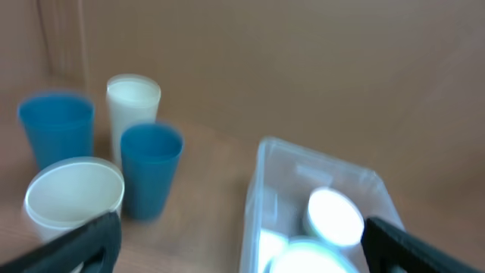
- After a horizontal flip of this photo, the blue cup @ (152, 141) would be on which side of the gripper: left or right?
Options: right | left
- right
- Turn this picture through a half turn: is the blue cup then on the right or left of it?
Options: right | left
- right
